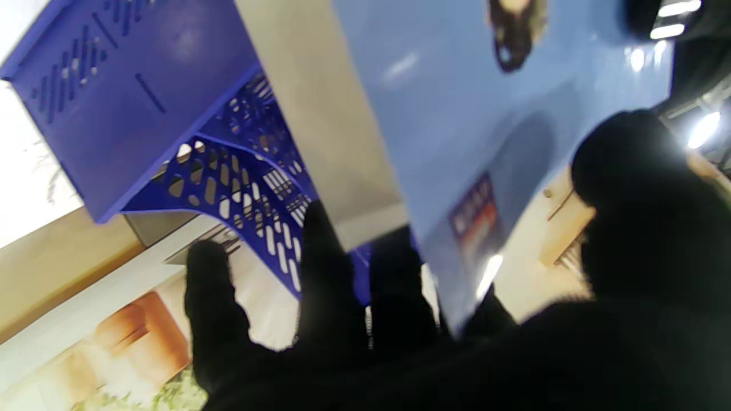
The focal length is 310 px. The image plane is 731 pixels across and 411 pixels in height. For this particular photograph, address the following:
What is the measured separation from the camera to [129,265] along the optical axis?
504 mm

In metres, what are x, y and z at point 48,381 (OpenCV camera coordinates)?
(-0.443, 0.252, 0.434)

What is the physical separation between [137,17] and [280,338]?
18.33 inches

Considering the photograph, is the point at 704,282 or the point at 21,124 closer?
the point at 704,282

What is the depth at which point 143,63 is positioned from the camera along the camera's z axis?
17.3 cm

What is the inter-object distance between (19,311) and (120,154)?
49.6 cm

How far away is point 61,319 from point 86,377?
95 millimetres

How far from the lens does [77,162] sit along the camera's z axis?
0.590 ft

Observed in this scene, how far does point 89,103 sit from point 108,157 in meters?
0.036

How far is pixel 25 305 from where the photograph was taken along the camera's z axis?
17.83 inches

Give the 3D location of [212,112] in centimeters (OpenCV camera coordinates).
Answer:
(-7.9, -5.1, 16.8)

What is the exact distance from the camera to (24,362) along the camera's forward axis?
43.7 cm

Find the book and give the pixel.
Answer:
(502,143)

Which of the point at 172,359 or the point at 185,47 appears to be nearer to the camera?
the point at 185,47

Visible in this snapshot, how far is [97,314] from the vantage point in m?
0.473

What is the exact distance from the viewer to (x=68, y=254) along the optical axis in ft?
1.572

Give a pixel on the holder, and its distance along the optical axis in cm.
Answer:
(172, 115), 16.9 cm

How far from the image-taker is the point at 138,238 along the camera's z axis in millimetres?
510
